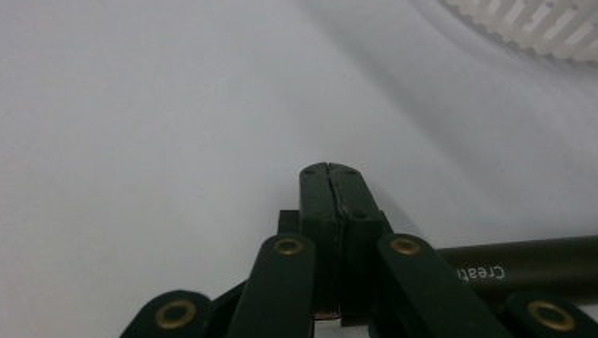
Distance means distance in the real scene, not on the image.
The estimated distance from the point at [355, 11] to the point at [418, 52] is 3.1 cm.
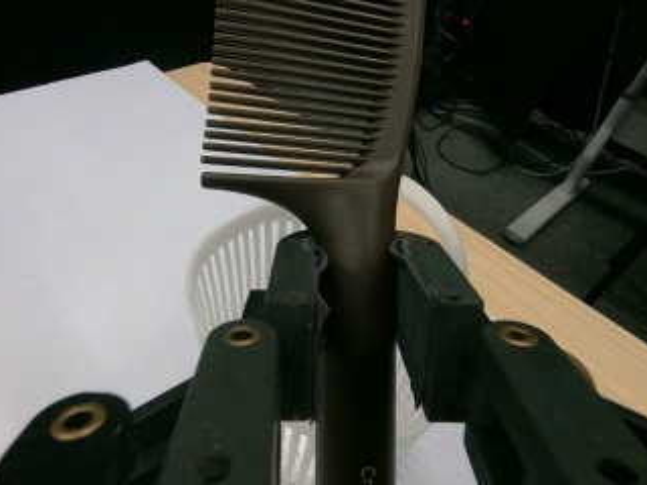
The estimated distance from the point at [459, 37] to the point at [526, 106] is 46.9 cm.
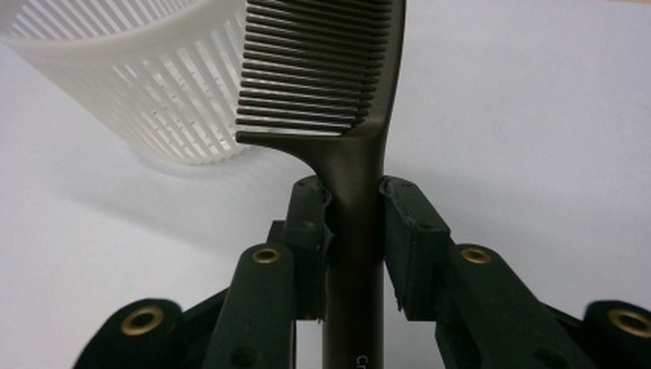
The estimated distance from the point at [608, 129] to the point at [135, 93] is 23.7 cm.
